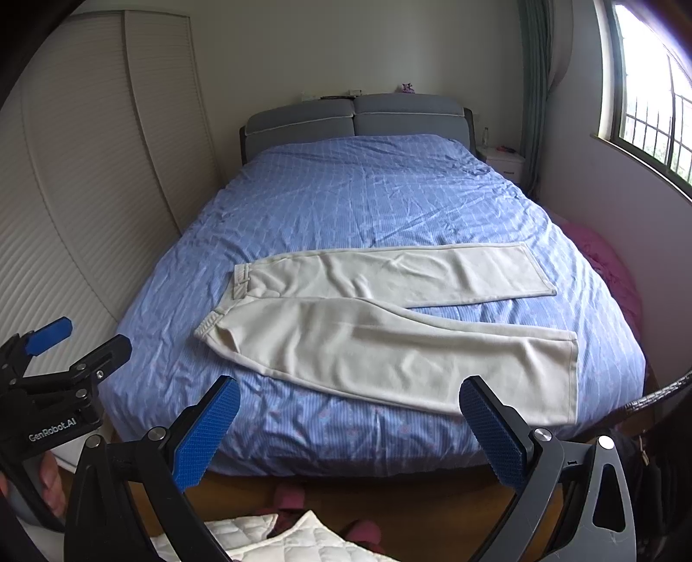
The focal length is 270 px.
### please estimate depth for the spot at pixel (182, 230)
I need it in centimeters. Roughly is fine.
175 centimeters.

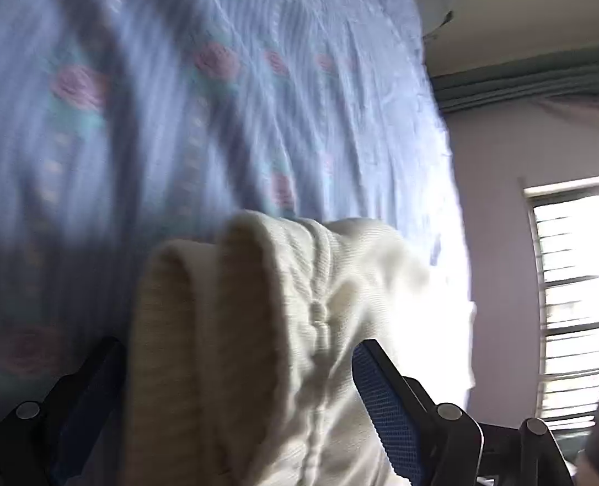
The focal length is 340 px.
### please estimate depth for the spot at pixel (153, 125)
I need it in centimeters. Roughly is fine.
10 centimeters.

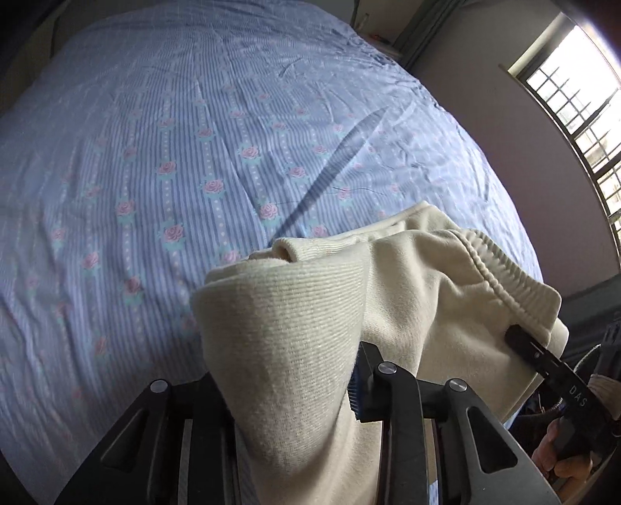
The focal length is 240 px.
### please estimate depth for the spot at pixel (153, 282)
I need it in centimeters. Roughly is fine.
19 centimeters.

